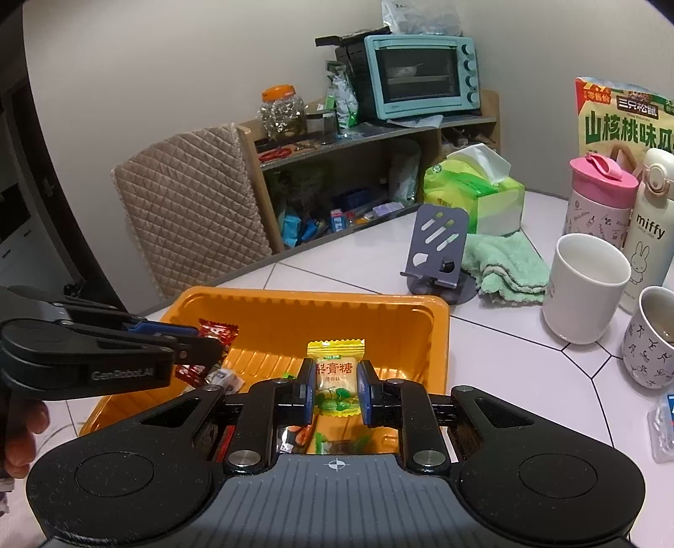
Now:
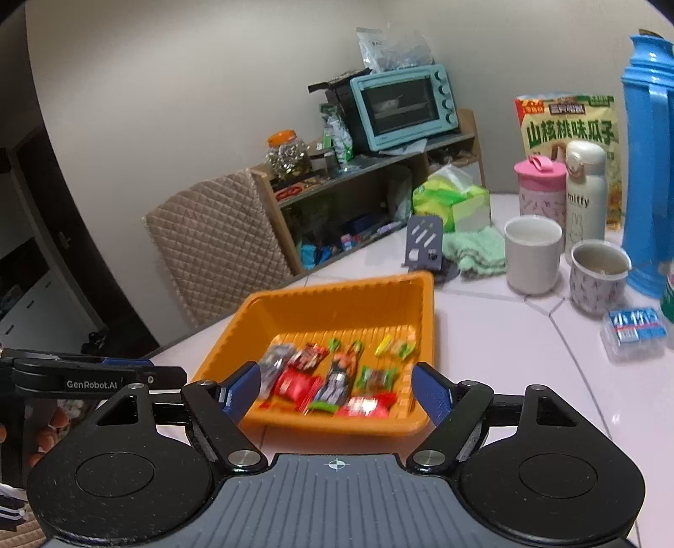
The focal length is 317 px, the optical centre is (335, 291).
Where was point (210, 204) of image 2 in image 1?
[187, 160]
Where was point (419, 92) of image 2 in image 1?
[441, 64]
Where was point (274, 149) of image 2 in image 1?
[268, 104]
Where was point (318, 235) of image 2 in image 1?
[306, 205]
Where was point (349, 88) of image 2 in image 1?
[363, 46]
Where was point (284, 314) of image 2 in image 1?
[228, 322]
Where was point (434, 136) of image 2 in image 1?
[452, 113]
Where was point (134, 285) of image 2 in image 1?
[102, 242]
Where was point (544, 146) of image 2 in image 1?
[602, 144]
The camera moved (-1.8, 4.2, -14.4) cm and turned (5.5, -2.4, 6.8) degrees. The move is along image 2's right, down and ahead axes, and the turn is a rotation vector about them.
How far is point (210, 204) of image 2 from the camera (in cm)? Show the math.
Match in image 1: (187, 160)
Lens distortion: too large to triangulate
Estimated depth ≈ 102.8 cm
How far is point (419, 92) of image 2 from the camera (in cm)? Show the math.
Match in image 1: (441, 64)
Lens distortion: too large to triangulate
Estimated depth ≈ 106.4 cm
